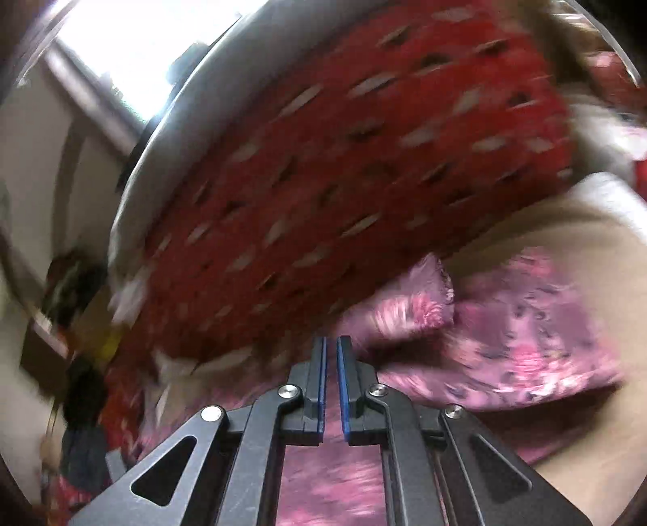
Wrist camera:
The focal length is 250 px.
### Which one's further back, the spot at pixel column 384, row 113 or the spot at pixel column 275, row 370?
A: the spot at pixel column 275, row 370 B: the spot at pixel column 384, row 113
A

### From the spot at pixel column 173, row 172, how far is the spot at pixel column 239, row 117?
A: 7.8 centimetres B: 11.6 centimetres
B

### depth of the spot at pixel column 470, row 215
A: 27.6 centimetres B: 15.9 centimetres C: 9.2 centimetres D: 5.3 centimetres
A

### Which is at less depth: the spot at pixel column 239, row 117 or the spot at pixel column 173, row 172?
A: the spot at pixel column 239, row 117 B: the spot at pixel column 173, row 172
A

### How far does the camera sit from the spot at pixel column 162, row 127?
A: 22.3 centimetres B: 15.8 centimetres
A

